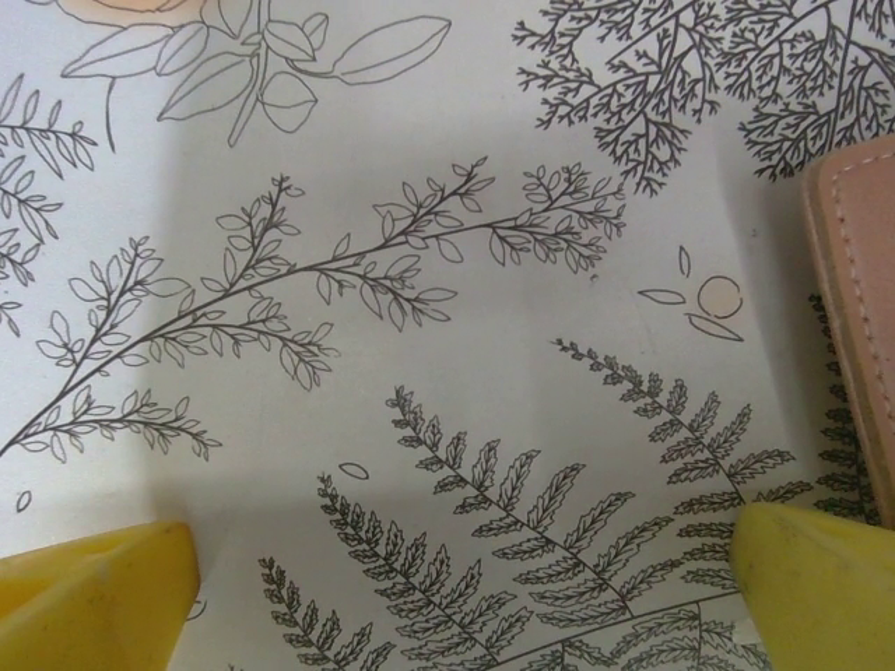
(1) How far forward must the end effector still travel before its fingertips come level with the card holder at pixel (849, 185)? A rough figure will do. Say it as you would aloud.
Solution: fourteen millimetres
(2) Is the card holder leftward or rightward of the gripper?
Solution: right
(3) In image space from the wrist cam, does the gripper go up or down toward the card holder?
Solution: up
